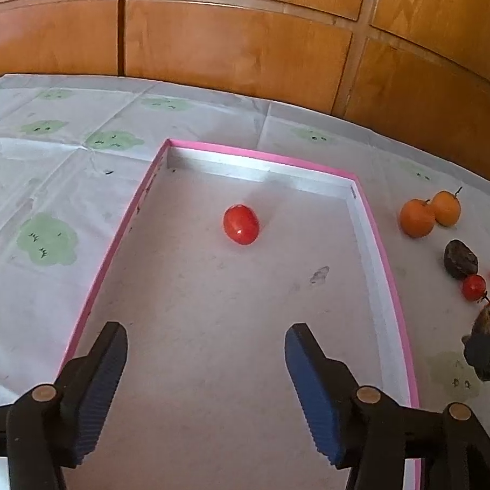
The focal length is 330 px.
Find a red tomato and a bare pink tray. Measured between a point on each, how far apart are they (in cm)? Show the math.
Red tomato: pixel (241, 226), depth: about 23.8 cm
Bare pink tray: pixel (205, 462), depth: about 14.2 cm
Gap across the image: about 12.6 cm
Depth gap = 23.8 - 14.2 = 9.6 cm
Straight-line distance = sqrt(gap across the image^2 + depth gap^2) = sqrt(12.6^2 + 9.6^2) = 15.8 cm
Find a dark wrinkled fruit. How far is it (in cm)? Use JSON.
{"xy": [460, 263], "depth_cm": 25.1}
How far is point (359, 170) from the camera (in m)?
0.364
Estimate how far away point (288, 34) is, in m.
0.422
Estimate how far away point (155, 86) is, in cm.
47.8
